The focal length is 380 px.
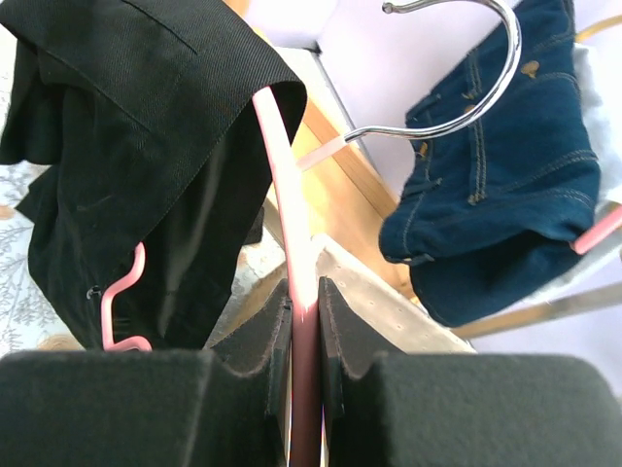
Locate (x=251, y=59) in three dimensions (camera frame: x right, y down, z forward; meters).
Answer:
(-0.025, -0.073, 0.155)

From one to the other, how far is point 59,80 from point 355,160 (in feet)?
1.81

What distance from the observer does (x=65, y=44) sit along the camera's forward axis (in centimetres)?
18.4

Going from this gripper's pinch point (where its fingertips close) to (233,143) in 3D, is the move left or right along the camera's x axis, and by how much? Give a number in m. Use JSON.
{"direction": "left", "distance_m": 0.038}

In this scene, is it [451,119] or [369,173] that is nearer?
[451,119]

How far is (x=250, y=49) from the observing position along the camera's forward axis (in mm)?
158

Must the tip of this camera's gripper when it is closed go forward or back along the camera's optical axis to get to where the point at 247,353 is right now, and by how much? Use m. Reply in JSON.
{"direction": "back", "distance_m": 0.072}

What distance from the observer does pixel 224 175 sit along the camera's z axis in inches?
8.11

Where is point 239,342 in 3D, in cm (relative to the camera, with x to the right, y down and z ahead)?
(-1.6, 2.3, 8.4)

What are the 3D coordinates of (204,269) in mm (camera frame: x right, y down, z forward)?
(-68, 20, 241)

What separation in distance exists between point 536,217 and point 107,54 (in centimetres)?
29.5

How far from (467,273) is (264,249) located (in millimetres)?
304

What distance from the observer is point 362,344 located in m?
0.08

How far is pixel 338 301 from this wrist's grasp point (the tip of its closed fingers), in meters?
0.04

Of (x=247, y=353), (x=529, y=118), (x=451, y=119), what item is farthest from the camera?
(x=451, y=119)

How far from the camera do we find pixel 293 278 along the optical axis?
0.12m

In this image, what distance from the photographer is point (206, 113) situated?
15.6cm

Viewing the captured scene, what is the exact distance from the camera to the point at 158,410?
3.1 centimetres

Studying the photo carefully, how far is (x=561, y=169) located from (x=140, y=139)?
1.043 feet

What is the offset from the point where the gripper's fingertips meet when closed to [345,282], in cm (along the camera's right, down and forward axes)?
(4.0, 3.2, 28.6)

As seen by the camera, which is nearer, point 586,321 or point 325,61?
point 586,321

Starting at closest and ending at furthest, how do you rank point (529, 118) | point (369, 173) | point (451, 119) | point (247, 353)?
point (247, 353) → point (529, 118) → point (451, 119) → point (369, 173)

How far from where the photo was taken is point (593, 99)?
378 millimetres

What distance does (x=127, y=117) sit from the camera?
0.17 m

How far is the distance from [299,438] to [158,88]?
0.15 metres

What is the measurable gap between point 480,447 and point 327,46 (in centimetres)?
94.3

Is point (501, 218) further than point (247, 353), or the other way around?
point (501, 218)
